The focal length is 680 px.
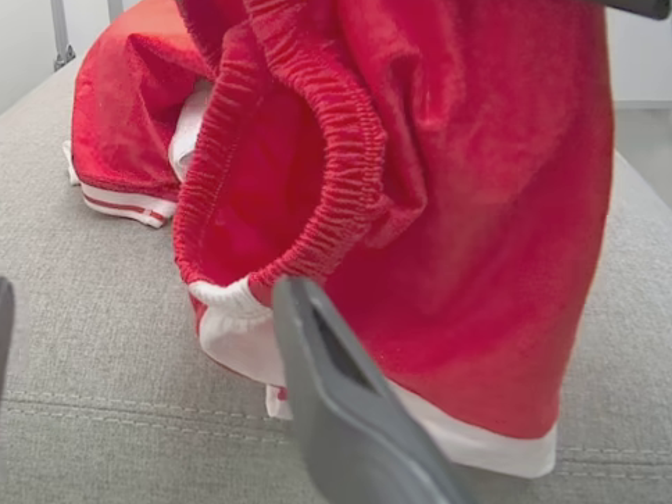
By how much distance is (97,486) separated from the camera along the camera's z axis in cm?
27.7

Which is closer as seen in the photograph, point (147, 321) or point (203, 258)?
point (203, 258)

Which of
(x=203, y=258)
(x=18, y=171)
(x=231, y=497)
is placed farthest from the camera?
(x=18, y=171)

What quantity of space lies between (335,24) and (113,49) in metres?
0.187

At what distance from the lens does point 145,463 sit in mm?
277

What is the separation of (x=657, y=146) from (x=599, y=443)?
1174 mm

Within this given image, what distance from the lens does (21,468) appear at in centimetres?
27.7

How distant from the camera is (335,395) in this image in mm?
79

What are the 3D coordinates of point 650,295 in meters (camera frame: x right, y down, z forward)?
(0.137, 0.019, 0.344)

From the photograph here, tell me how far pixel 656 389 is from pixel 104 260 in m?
0.250

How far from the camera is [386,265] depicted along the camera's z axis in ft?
0.767

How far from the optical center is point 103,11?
137.0 cm

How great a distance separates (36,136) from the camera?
1.610 feet

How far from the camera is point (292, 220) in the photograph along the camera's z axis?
22.6 cm

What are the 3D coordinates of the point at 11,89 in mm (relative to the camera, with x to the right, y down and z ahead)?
(-585, -302, 1148)

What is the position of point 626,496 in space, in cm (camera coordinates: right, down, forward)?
(10.5, 9.1, 28.1)

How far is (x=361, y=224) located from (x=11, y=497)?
8.10 inches

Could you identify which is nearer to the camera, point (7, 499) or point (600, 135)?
point (600, 135)

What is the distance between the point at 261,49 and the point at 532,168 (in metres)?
0.083

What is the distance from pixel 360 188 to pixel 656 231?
10.09 inches

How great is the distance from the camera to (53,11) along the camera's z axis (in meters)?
1.321

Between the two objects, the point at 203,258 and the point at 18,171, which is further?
the point at 18,171

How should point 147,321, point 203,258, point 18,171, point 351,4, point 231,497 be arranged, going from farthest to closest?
1. point 18,171
2. point 147,321
3. point 231,497
4. point 203,258
5. point 351,4
